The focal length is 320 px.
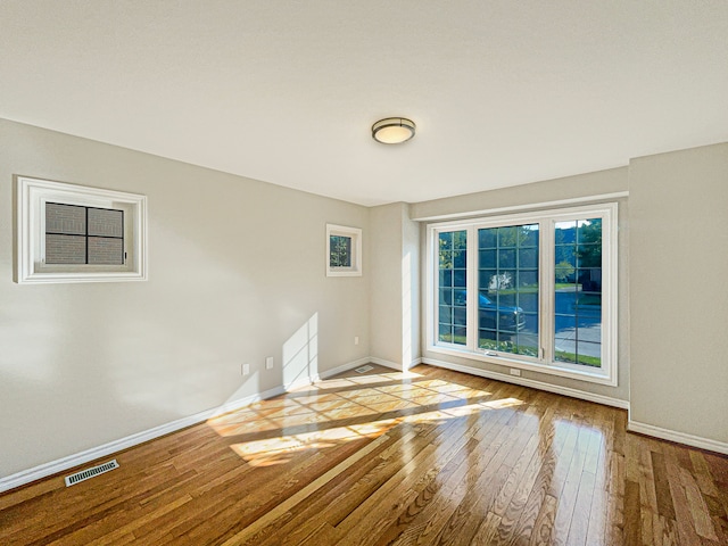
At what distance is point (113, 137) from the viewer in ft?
8.07

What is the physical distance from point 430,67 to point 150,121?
6.31ft

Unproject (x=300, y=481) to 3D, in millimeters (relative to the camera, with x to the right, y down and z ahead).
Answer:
(-451, 1490, 2254)

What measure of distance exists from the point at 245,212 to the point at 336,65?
225 cm

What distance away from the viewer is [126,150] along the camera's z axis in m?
2.68

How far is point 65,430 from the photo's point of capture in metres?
2.38

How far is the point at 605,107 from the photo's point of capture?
2.03 meters

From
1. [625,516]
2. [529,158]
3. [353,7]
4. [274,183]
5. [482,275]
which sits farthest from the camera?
[482,275]

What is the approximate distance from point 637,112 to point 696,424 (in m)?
2.60

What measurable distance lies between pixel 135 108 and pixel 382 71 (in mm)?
1619

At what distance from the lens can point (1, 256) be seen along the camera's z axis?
2.16m

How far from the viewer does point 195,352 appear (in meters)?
3.08

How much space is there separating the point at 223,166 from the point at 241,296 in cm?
135

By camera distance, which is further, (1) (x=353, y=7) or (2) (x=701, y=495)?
(2) (x=701, y=495)

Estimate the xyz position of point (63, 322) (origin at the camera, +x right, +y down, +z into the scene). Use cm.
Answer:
(-227, 37, 238)

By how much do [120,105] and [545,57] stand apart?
2472 millimetres

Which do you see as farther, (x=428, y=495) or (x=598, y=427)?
(x=598, y=427)

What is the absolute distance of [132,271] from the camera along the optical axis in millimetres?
2742

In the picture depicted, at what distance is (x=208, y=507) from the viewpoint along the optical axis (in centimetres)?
201

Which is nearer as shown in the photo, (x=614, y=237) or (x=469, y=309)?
(x=614, y=237)

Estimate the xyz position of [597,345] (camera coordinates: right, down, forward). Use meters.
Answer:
(2.69, 0.83, 3.63)

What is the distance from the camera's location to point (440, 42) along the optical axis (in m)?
1.45

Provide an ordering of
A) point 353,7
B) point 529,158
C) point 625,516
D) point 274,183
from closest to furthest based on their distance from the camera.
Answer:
point 353,7, point 625,516, point 529,158, point 274,183
